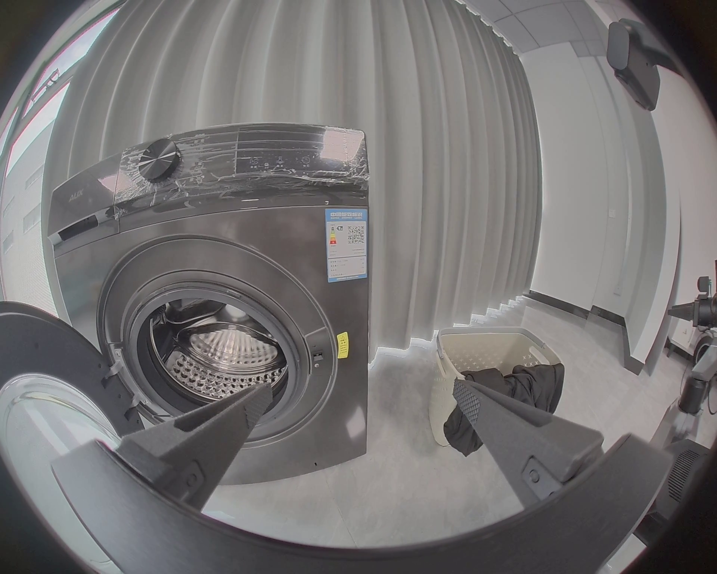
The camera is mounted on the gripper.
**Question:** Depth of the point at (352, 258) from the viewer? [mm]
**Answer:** Roughly 297 mm.

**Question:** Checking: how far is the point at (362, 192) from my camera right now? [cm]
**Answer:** Maybe 27 cm.

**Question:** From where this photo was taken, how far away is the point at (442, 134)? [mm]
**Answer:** Approximately 752 mm.

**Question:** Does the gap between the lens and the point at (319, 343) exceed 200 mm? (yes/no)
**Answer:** yes

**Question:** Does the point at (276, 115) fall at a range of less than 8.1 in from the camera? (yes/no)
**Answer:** no

